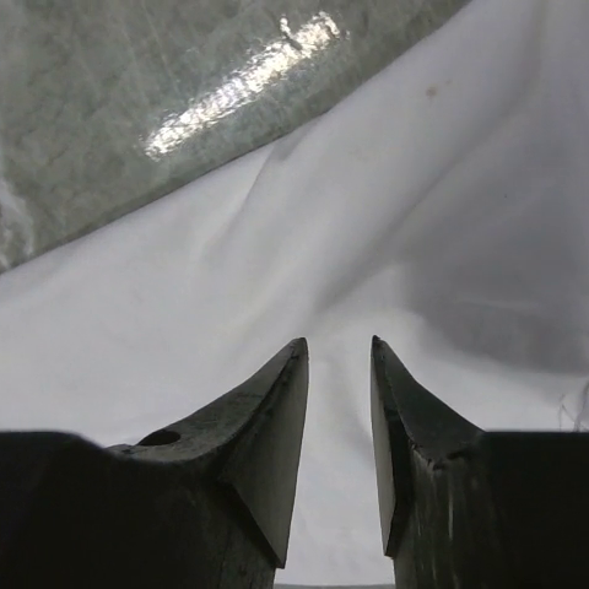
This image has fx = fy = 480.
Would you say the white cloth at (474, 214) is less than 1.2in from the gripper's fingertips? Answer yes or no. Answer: No.
